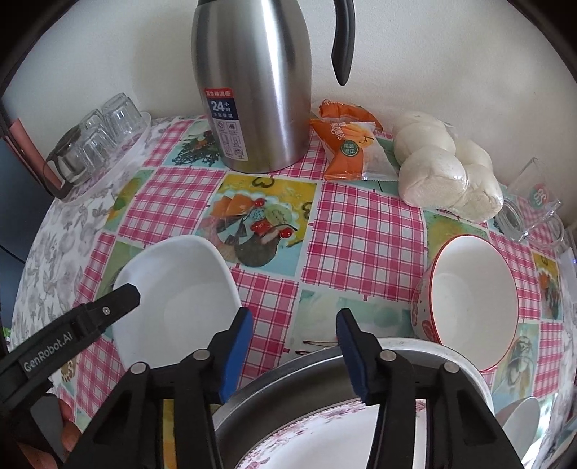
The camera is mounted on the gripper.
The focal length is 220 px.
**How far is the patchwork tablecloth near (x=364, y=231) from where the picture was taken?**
21.5 centimetres

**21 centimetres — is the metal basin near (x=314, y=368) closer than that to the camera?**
yes

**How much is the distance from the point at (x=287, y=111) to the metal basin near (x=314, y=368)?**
22.7 centimetres

